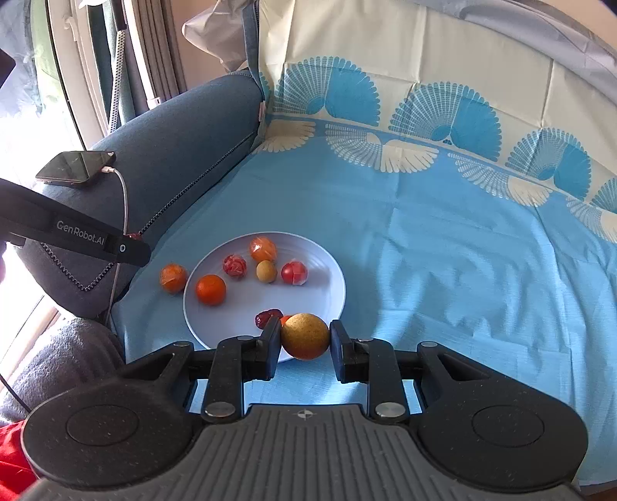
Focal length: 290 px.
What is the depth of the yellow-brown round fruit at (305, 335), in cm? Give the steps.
True size ≈ 2.1 cm
Opposite edges: (305, 313), (305, 360)
Apparent size = 360 - 313 = 47 px
Distance from the camera = focal length × true size / apparent size = 290 × 2.1 / 47 = 13.0 cm
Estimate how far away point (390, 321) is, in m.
0.32
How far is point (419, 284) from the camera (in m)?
0.36
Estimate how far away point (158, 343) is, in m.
0.31
